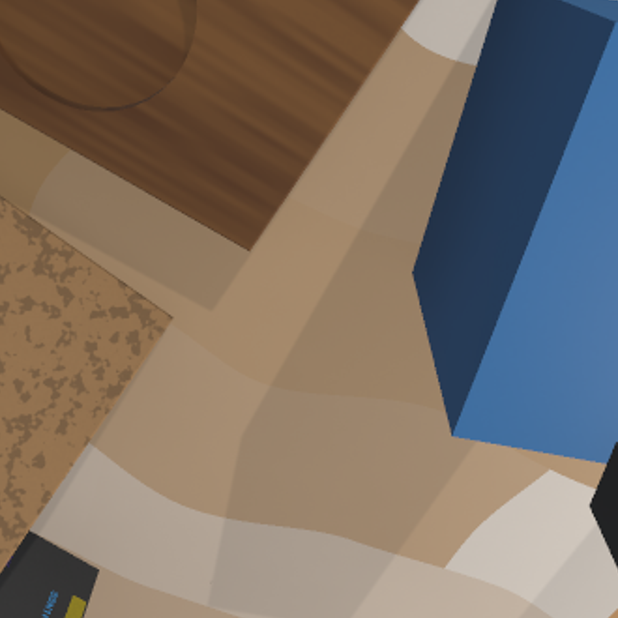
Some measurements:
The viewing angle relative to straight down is 31°.
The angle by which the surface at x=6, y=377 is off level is 41°.
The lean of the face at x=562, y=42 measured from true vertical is 0°.
